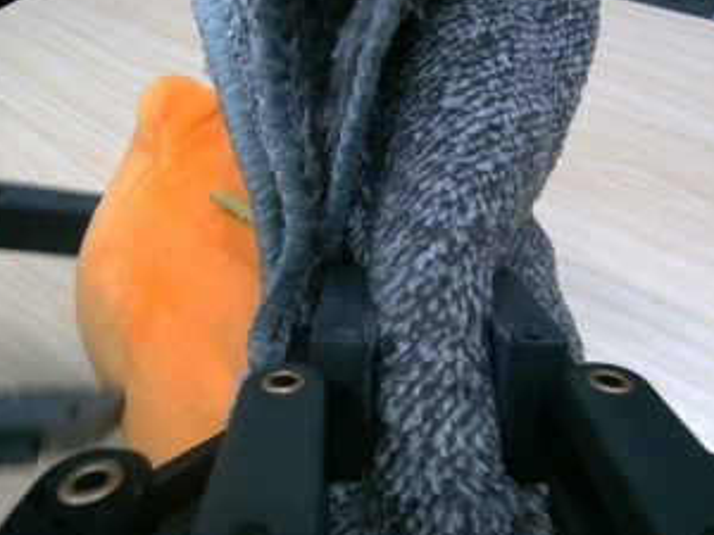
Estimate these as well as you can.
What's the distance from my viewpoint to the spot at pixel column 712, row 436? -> 187 mm
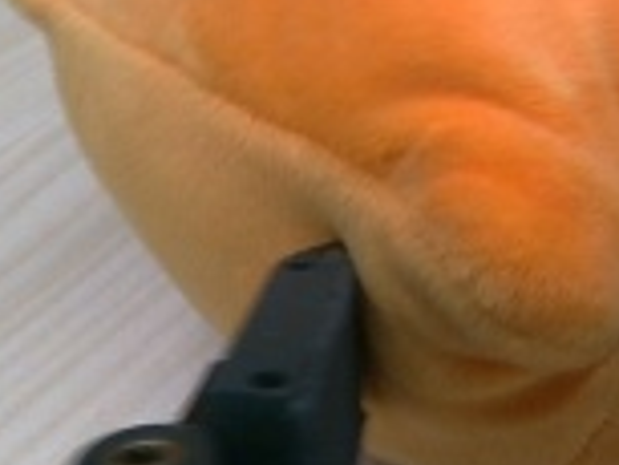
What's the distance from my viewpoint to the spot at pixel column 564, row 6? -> 94 mm
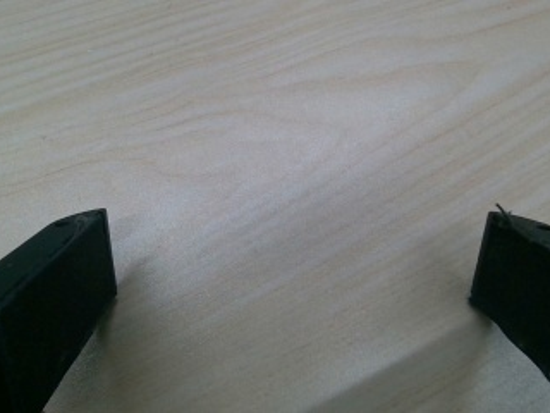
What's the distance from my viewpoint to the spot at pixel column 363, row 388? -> 91 mm
